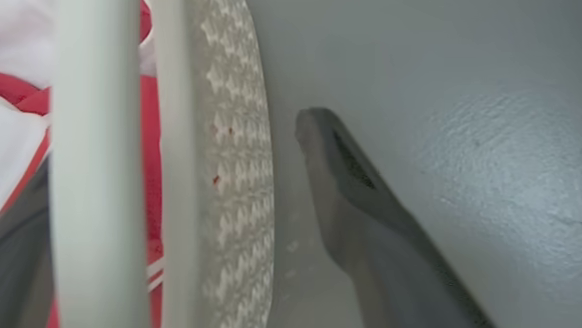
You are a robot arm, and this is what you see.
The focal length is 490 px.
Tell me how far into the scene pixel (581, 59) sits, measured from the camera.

Looks like 19.1 cm.

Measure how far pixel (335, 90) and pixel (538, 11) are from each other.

About 7.8 cm, straight-line.

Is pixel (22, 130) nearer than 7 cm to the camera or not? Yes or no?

No

